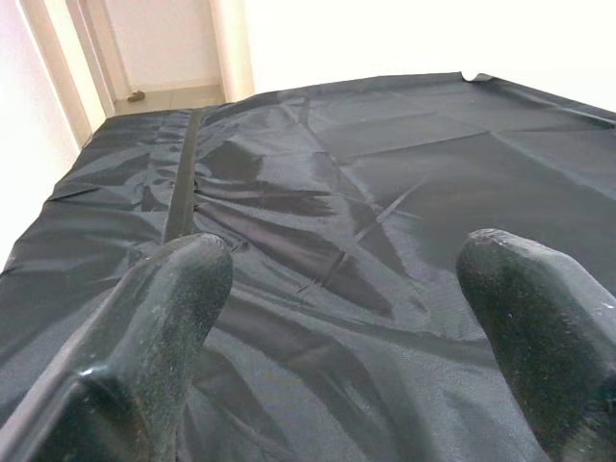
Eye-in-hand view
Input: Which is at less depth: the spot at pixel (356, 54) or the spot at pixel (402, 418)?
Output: the spot at pixel (402, 418)
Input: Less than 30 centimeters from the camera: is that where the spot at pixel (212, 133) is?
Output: no
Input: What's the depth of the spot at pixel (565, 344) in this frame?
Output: 6.4 centimeters
